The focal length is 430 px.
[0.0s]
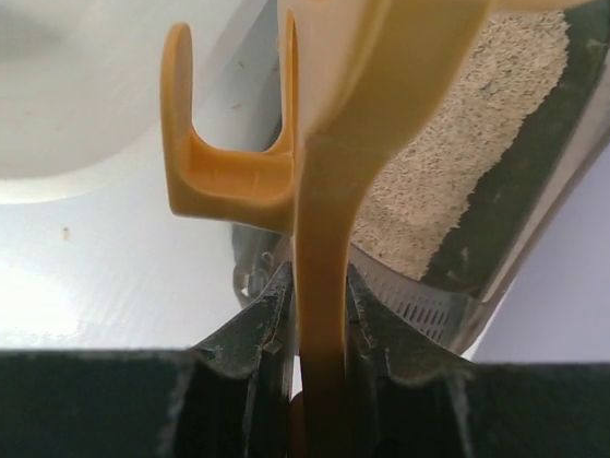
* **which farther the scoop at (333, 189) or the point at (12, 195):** The point at (12, 195).
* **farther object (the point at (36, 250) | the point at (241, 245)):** The point at (241, 245).
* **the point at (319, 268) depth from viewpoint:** 8.5 cm.
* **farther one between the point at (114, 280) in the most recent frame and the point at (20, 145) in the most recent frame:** The point at (114, 280) in the most recent frame.
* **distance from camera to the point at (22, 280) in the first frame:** 20.8 cm.
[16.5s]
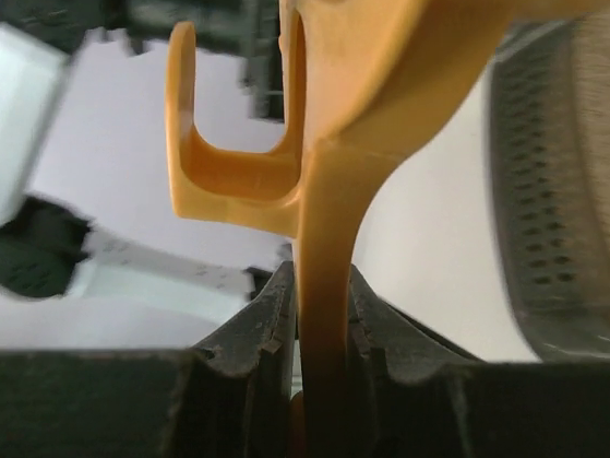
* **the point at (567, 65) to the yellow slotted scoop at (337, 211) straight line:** 24.2 cm.
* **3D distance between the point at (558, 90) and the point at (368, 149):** 23.7 cm.
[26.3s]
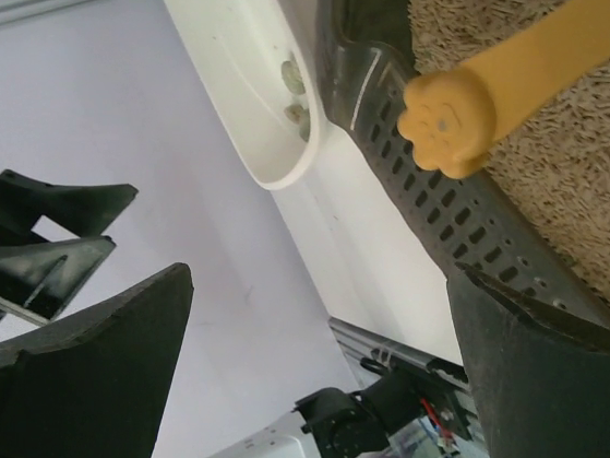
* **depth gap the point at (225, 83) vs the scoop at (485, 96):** 35.4 cm.
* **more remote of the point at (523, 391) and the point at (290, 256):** The point at (290, 256).
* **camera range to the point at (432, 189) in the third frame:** 19.0 cm.
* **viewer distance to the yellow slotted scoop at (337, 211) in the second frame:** 7.8 cm.
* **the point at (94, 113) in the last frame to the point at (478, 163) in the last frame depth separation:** 60.2 cm.
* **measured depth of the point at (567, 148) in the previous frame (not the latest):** 23.6 cm.
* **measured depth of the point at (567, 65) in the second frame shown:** 24.3 cm.
